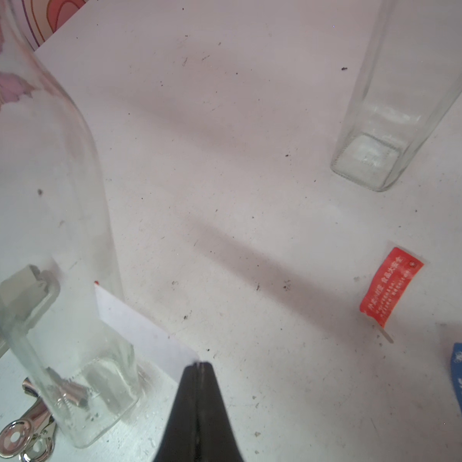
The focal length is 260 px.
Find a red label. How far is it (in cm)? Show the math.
Position in the image: (399, 268)
Edge pixels: (370, 316), (409, 254)
Size in pixels = sqrt((409 - 370)^2 + (316 - 254)^2) = 73 px
Actual size ≈ 5.4 cm
Distance = focal length * actual size / size in pixels = 260 * 5.4 / 73 = 19.2 cm
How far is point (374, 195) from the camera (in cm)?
23.0
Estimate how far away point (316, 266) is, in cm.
21.7
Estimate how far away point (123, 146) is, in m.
0.328
